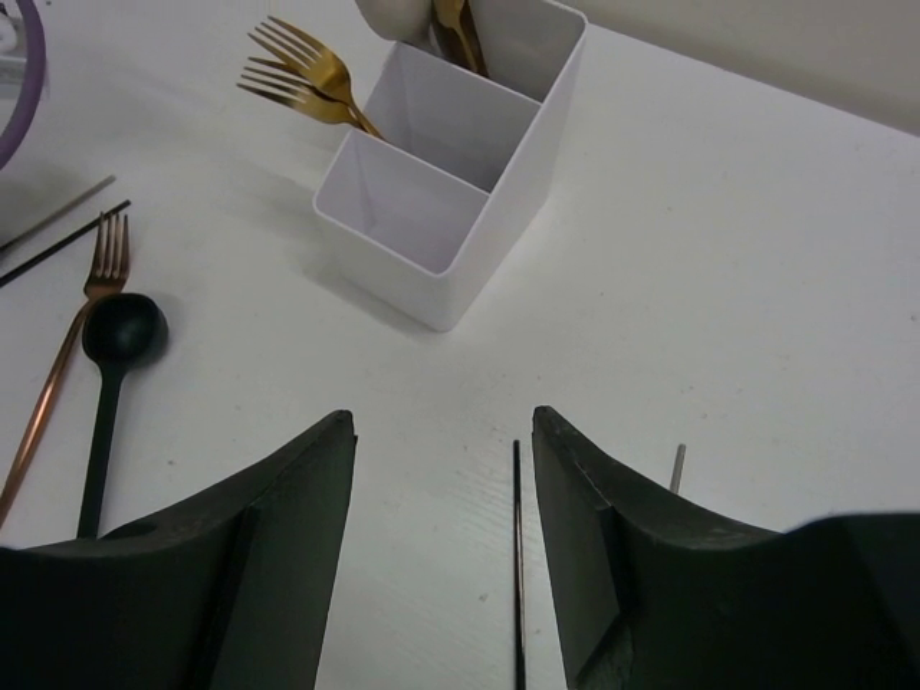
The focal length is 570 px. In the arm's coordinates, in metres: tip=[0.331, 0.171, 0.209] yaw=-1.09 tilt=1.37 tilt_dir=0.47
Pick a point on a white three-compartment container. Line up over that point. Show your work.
White three-compartment container: at (423, 209)
Spot straight below the gripper: (453, 544)
Offset right in the image ~ -0.017 m
Offset up in the image ~ 0.182 m
Image right, in the arm's axes = (cos(yaw), sin(yaw)) = (cos(-1.09), sin(-1.09)) = (0.462, -0.887)
Image up, in the arm's axes = (-sin(yaw), cos(yaw)) = (0.887, 0.462)
Move = offset right * image right + offset up * image up = -0.017 * (0.462, -0.887) + 0.182 * (0.887, 0.462) = (0.154, 0.099) m
Target = tip + move = (0.331, 0.171) + (0.154, 0.099) = (0.485, 0.270) m
Length of the move = sqrt(0.154**2 + 0.099**2) = 0.183 m
Lined up to begin with (within 0.02 m)? 0.183 >= 0.02, so no
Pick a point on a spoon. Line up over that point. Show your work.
Spoon: at (125, 329)
Spot straight below the gripper: (453, 544)
Offset right in the image ~ -0.200 m
Offset up in the image ~ 0.122 m
Image right, in the arm's axes = (cos(yaw), sin(yaw)) = (cos(-1.09), sin(-1.09)) = (0.462, -0.887)
Image up, in the arm's axes = (-sin(yaw), cos(yaw)) = (0.887, 0.462)
Move = offset right * image right + offset up * image up = -0.200 * (0.462, -0.887) + 0.122 * (0.887, 0.462) = (0.016, 0.234) m
Target = tip + move = (0.331, 0.171) + (0.016, 0.234) = (0.347, 0.405) m
Length of the move = sqrt(0.016**2 + 0.234**2) = 0.235 m
Lined up to begin with (within 0.02 m)? 0.235 >= 0.02, so no
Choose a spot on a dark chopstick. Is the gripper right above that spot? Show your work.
Dark chopstick: at (75, 236)
Spot straight below the gripper: (453, 544)
Offset right in the image ~ -0.267 m
Offset up in the image ~ 0.208 m
Image right, in the arm's axes = (cos(yaw), sin(yaw)) = (cos(-1.09), sin(-1.09)) = (0.462, -0.887)
Image up, in the arm's axes = (-sin(yaw), cos(yaw)) = (0.887, 0.462)
Move = offset right * image right + offset up * image up = -0.267 * (0.462, -0.887) + 0.208 * (0.887, 0.462) = (0.061, 0.333) m
Target = tip + move = (0.331, 0.171) + (0.061, 0.333) = (0.392, 0.504) m
Length of the move = sqrt(0.061**2 + 0.333**2) = 0.339 m
Lined up (within 0.02 m)? 0.339 >= 0.02, so no
